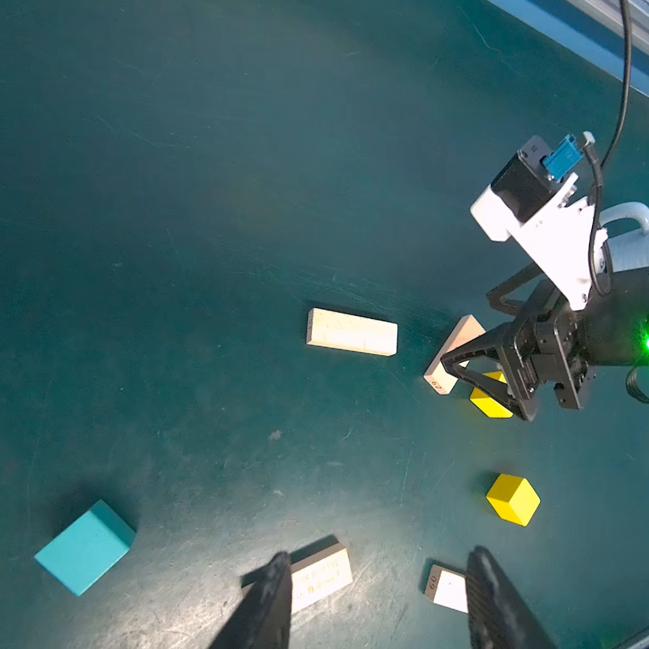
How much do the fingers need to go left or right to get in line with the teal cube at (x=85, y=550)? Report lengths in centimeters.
Just about 15.5 centimeters left.
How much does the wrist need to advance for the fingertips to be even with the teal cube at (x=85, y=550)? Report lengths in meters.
I'd say 0.071 meters.
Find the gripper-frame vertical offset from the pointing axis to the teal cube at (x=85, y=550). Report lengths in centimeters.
The gripper should go 8.4 centimeters down.
